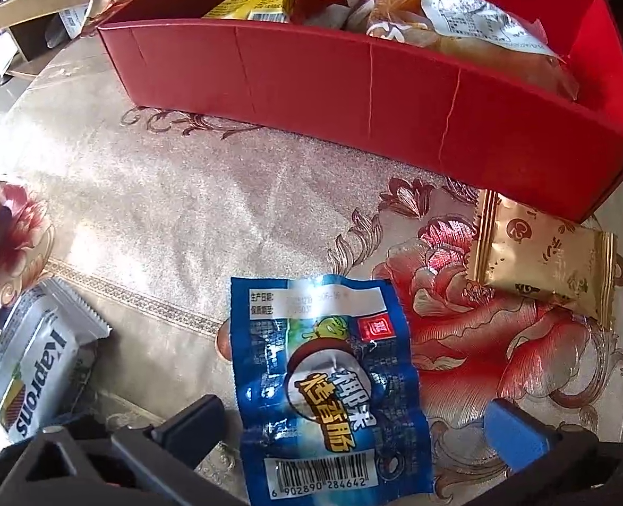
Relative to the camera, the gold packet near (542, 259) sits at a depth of 15 cm.
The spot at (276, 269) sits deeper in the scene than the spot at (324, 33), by 3 cm.
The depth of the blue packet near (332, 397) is 13 cm.
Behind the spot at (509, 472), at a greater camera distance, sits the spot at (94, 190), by 8 cm.
